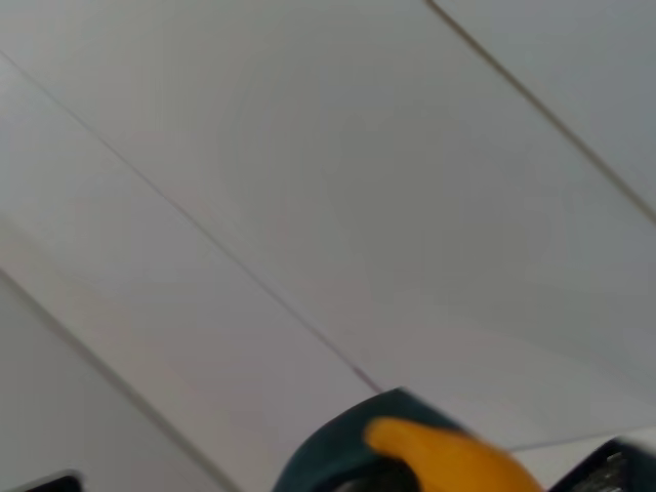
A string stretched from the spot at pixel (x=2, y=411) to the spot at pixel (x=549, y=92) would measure 1242 millimeters.
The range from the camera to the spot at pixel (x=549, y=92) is 324 millimeters.
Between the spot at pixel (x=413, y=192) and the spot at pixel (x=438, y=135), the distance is 55 millimeters.
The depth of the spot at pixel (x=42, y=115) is 662 millimeters.
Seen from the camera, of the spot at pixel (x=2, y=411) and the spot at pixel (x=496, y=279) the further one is the spot at pixel (x=2, y=411).
